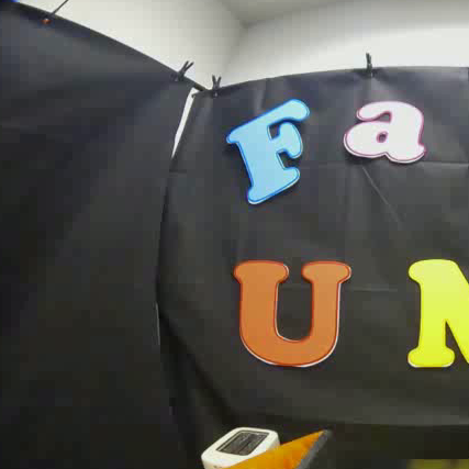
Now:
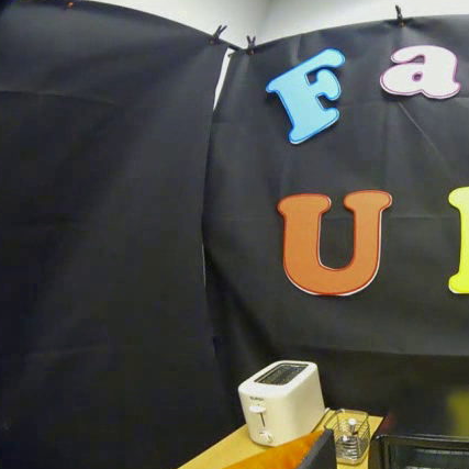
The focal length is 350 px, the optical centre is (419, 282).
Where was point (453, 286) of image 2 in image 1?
[412, 360]
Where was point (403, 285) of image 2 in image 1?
[362, 357]
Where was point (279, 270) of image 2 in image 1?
[236, 338]
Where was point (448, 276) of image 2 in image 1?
[408, 350]
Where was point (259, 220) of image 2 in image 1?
[215, 284]
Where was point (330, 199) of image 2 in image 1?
[287, 267]
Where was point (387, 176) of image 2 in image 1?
[346, 245]
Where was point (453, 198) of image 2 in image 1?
[413, 271]
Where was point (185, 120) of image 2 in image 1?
[142, 168]
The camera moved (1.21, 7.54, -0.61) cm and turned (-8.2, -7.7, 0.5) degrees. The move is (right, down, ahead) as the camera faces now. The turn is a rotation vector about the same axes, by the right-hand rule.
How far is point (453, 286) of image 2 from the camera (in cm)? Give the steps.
Match in image 1: (412, 360)
Lens distortion: too large to triangulate
Estimated depth ≈ 79.0 cm
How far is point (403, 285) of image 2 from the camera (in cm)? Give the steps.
Match in image 1: (362, 357)
Lens distortion: too large to triangulate
Estimated depth ≈ 80.2 cm
